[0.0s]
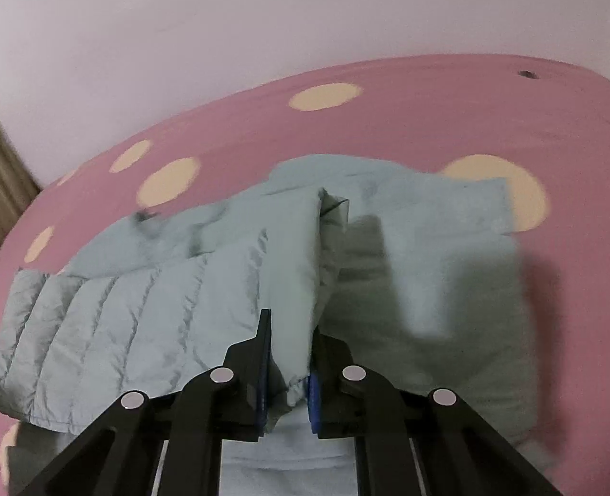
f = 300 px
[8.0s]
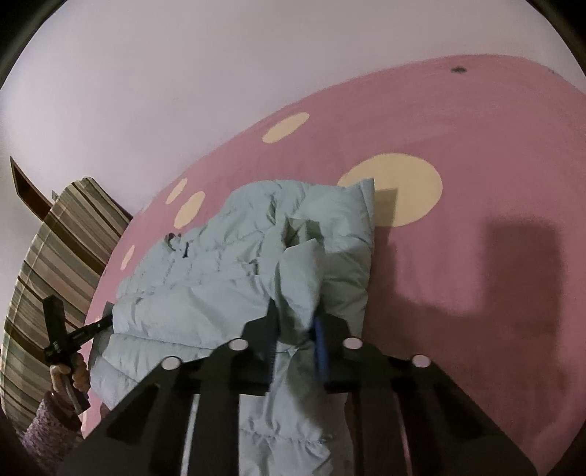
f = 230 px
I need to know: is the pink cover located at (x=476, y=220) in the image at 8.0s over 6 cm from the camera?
Yes.
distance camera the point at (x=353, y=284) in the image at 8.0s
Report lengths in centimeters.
13.8 cm.
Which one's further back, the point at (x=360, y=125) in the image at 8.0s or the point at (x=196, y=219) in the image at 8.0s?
The point at (x=196, y=219) in the image at 8.0s.
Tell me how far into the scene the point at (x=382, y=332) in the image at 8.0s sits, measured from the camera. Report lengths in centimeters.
13.1 cm.
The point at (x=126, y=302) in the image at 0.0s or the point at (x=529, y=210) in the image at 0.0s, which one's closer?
The point at (x=529, y=210) in the image at 0.0s.
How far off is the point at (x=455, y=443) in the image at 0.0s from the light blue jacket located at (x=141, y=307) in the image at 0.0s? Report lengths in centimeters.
24.4 cm.
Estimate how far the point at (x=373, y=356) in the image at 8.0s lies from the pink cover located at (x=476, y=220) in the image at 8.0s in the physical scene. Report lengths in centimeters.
13.9 cm.
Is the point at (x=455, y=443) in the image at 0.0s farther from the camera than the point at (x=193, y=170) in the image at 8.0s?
No.
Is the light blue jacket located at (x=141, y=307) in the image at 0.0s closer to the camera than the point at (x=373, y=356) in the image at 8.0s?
No.
